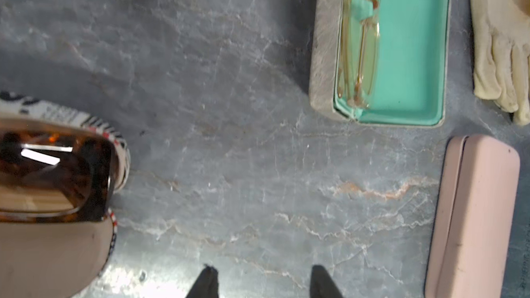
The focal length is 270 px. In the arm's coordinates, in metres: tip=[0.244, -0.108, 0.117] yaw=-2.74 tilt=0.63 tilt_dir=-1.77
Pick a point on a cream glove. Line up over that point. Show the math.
Cream glove: pixel (509, 8)
Spot straight below the gripper: (202, 210)
Gap right in the picture ≈ 0.350 m
Gap up in the picture ≈ 0.190 m
Picture right, in the arm's axes = (cos(yaw), sin(yaw)) = (cos(-2.74), sin(-2.74)) = (-0.920, -0.391)
Picture up, in the arm's axes = (-sin(yaw), cos(yaw)) = (0.391, -0.920)
Move = gap right × picture right + gap up × picture up = 0.350 × (-0.920, -0.391) + 0.190 × (0.391, -0.920) = (-0.248, -0.312) m
New position = tip + move = (0.244, -0.108) + (-0.248, -0.312) = (-0.004, -0.420) m
Distance to move = √((-0.248)² + (-0.312)²) = 0.399 m
Lined up before the move (within 0.02 m)? 0.399 ≥ 0.02, so no
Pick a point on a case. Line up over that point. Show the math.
Case: pixel (408, 20)
Spot straight below the gripper: (202, 210)
Gap right in the picture ≈ 0.143 m
Gap up in the picture ≈ 0.130 m
Picture right, in the arm's axes = (cos(yaw), sin(yaw)) = (cos(-2.74), sin(-2.74)) = (-0.920, -0.391)
Picture up, in the arm's axes = (-sin(yaw), cos(yaw)) = (0.391, -0.920)
Move = gap right × picture right + gap up × picture up = 0.143 × (-0.920, -0.391) + 0.130 × (0.391, -0.920) = (-0.081, -0.176) m
New position = tip + move = (0.244, -0.108) + (-0.081, -0.176) = (0.163, -0.284) m
Distance to move = √((-0.081)² + (-0.176)²) = 0.194 m
Lined up before the move (within 0.02 m)? 0.194 ≥ 0.02, so no
